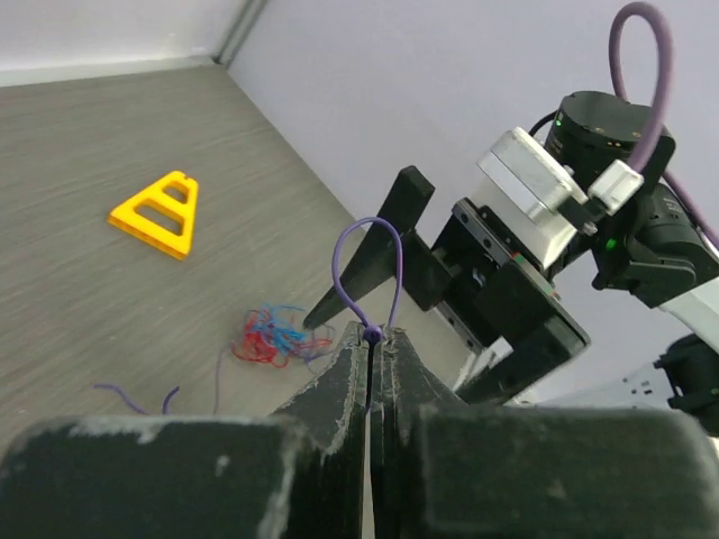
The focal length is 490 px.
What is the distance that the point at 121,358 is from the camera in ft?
1.703

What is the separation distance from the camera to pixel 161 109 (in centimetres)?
74.9

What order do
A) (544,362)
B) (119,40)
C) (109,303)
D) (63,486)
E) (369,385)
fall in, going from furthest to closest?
(119,40) > (109,303) > (544,362) > (369,385) > (63,486)

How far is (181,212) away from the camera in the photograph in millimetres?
646

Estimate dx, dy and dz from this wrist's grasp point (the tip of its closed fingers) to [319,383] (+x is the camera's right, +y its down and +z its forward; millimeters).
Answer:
(-13, 3, -54)

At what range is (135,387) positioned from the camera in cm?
51.0

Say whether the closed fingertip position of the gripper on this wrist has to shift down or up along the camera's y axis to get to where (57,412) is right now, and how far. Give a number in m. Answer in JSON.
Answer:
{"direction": "down", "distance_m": 0.113}

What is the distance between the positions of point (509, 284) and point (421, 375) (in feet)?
0.606

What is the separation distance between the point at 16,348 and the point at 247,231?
327 millimetres

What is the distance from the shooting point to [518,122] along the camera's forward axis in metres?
0.743

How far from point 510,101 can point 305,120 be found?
1.243 feet

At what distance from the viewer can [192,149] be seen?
74.2 cm

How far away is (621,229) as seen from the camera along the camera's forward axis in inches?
12.55

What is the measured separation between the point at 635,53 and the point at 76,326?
0.765m

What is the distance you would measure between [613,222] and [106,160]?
1.967 ft

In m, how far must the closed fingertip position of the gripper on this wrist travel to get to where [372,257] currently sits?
0.151

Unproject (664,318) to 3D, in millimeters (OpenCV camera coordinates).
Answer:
(498, 80, 760)

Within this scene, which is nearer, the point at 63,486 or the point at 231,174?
the point at 63,486

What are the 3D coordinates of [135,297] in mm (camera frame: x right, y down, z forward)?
(-253, 31, 564)

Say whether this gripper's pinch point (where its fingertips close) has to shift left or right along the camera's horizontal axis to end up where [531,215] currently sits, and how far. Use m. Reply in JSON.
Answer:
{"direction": "right", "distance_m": 0.080}

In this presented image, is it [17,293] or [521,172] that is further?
[17,293]

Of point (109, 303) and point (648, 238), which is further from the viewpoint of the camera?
point (109, 303)

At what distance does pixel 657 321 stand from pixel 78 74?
95.0 cm

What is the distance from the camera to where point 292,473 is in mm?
33

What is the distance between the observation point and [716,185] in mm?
656

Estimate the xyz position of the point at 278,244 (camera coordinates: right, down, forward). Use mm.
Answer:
(-122, -38, 746)

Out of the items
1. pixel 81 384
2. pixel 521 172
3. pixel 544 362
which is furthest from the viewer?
pixel 81 384
